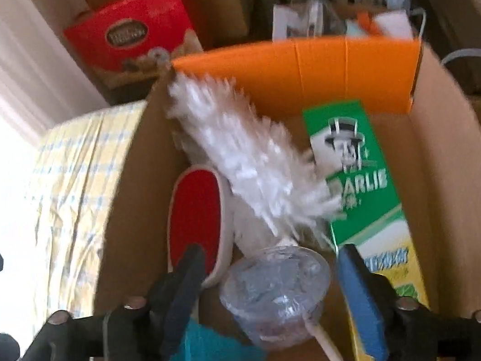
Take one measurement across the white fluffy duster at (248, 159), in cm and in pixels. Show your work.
Physical span: about 5.8 cm
Edge pixels: (226, 178), (286, 130)
Span in pixels = sqrt((286 - 226)^2 + (178 - 130)^2) = 77 px
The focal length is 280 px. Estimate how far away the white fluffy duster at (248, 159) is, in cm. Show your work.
Distance from the camera = focal length * physical span / span in pixels = 280 * 5.8 / 77 = 21.1 cm
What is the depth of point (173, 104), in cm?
23.9
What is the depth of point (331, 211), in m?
0.195
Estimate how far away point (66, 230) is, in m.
0.274
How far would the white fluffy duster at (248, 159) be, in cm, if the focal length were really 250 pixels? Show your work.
Distance from the camera = focal length * physical span / span in pixels = 250 * 5.8 / 77 = 18.8 cm
